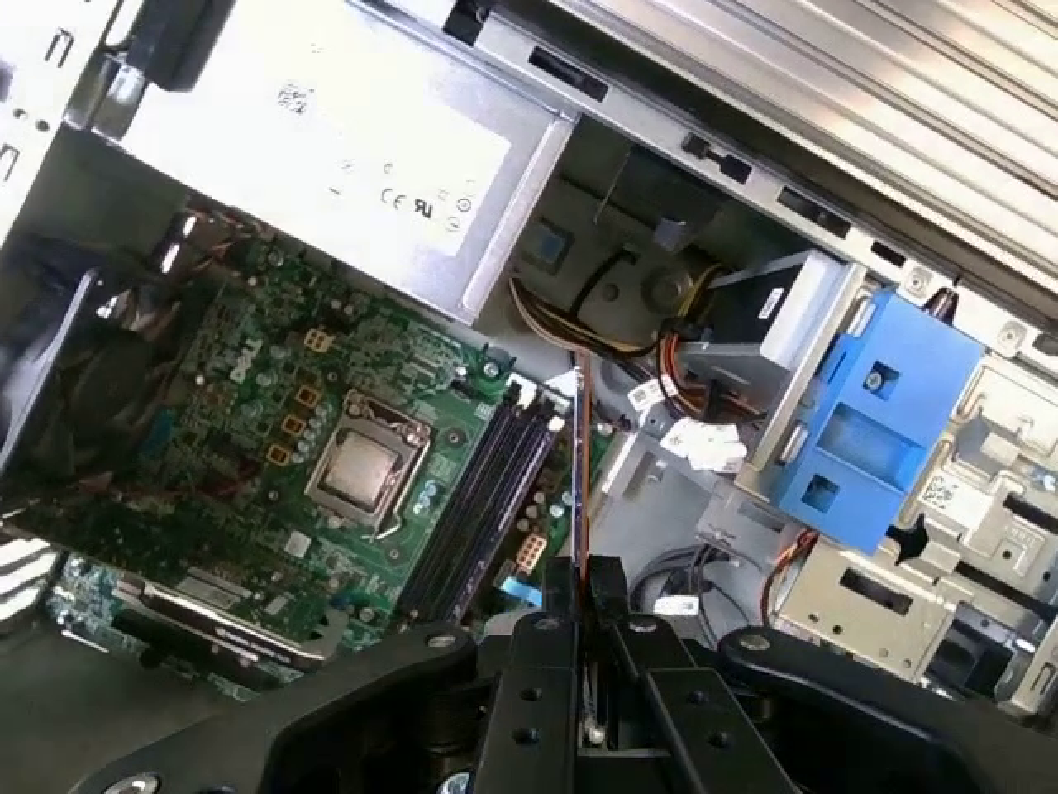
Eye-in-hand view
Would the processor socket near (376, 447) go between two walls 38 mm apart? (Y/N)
N

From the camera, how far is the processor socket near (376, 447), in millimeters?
roughly 362 mm

